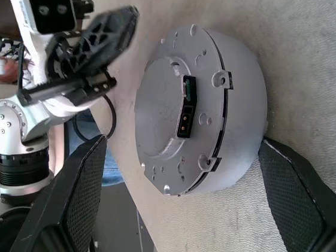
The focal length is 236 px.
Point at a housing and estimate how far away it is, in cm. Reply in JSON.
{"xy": [238, 126], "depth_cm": 9.6}
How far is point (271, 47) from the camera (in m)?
0.117
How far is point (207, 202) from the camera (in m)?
0.149
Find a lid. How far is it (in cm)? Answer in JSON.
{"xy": [172, 123], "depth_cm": 11.3}
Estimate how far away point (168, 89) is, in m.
0.120
